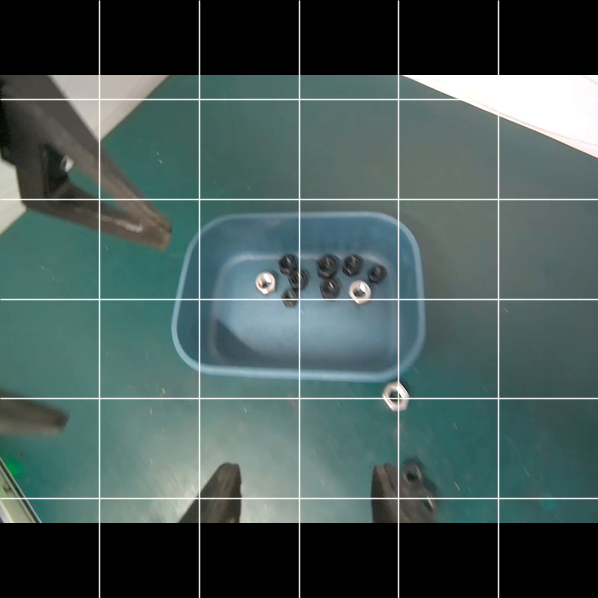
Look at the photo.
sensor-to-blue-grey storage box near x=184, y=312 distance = 319 mm
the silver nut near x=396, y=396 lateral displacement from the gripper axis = right by 105 mm
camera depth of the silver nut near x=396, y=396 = 317 mm
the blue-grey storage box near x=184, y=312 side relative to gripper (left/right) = left
